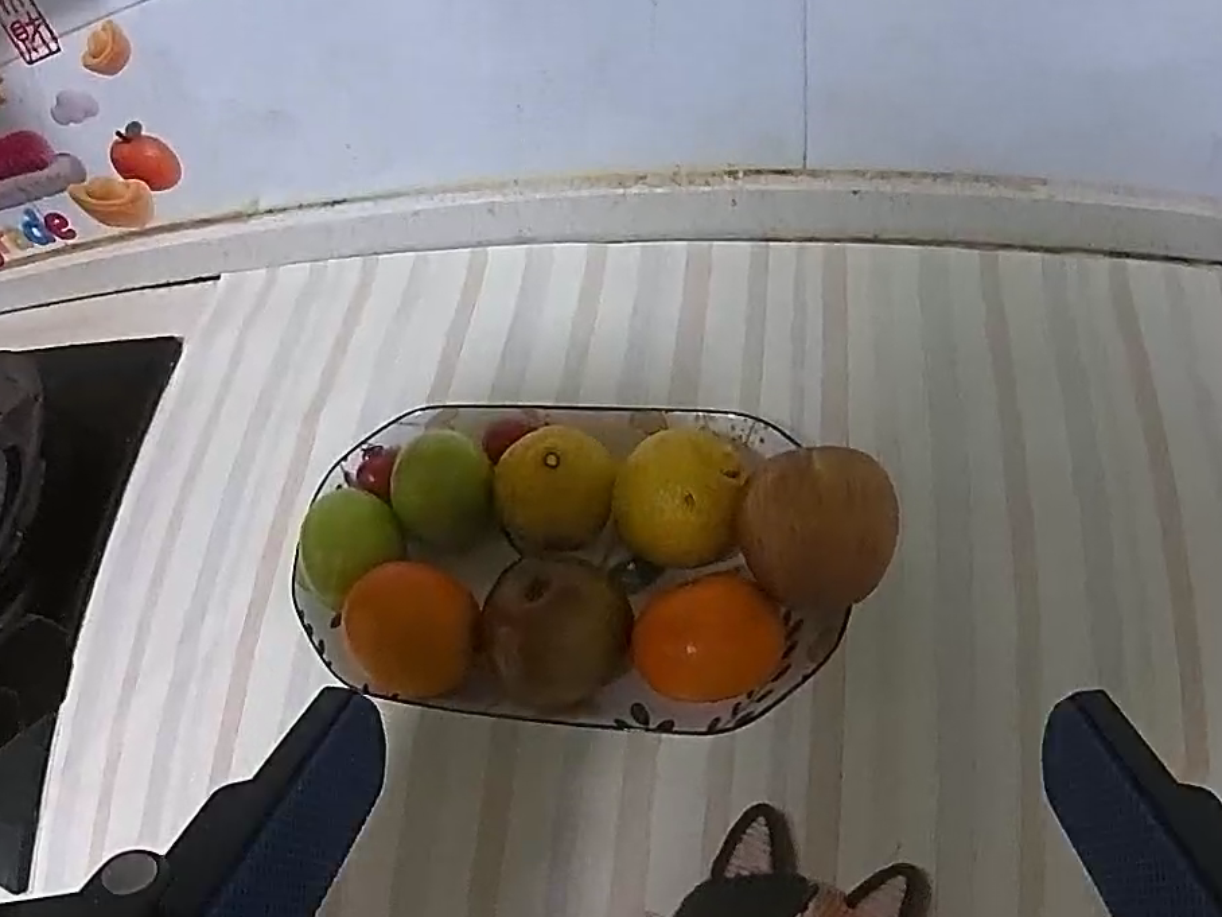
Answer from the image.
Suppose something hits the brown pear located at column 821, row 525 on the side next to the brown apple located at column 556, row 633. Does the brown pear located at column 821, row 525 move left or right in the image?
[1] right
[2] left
[1]

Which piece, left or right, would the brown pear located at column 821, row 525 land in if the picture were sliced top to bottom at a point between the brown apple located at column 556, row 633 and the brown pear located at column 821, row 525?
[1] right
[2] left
[1]

